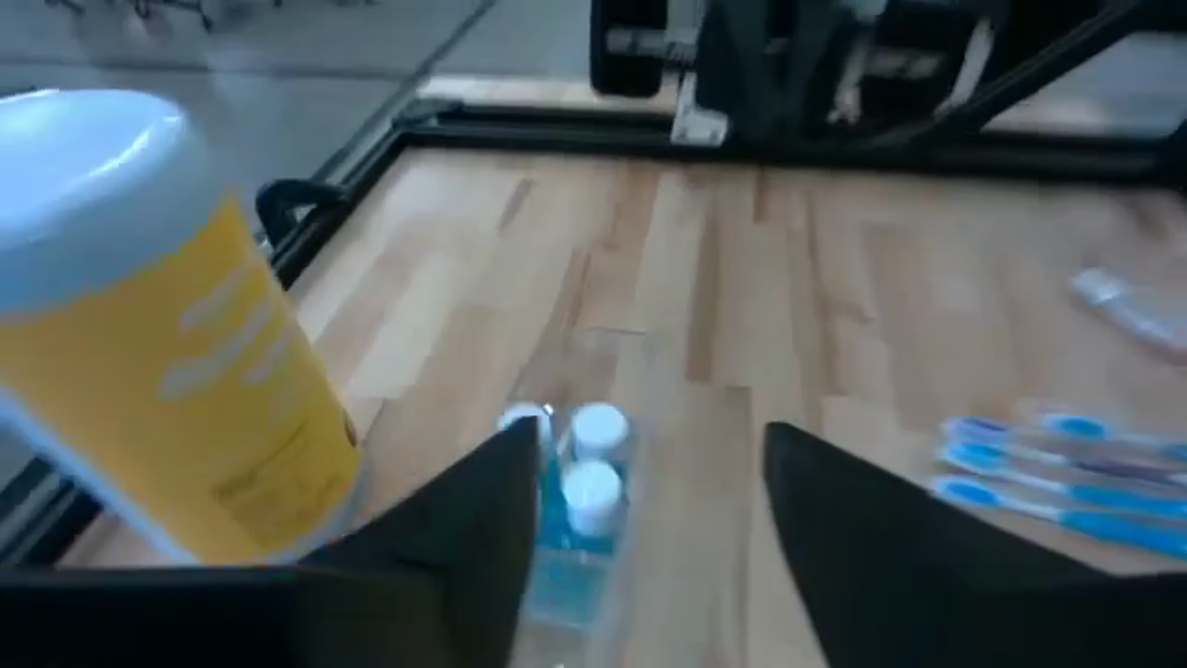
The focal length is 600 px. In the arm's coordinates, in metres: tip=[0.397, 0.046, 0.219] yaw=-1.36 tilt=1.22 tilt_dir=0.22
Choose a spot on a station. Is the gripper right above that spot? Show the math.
Station: at (579, 490)
Where the gripper would land: below the picture
Error right in the picture: about -0.020 m
Error up in the picture: about 0.068 m
Picture right, in the arm's axes = (cos(yaw), sin(yaw)) = (cos(-1.36), sin(-1.36)) = (0.209, -0.978)
Picture up, in the arm's axes = (-sin(yaw), cos(yaw)) = (0.978, 0.209)
Move = error right * picture right + error up * picture up = -0.020 * (0.209, -0.978) + 0.068 * (0.978, 0.209) = (0.062, 0.034) m
Goal = tip + move = (0.397, 0.046) + (0.062, 0.034) = (0.459, 0.080) m
Distance to move = sqrt(0.062^2 + 0.034^2) = 0.071 m
Lined up (within 0.02 m)? 0.071 >= 0.02, so no
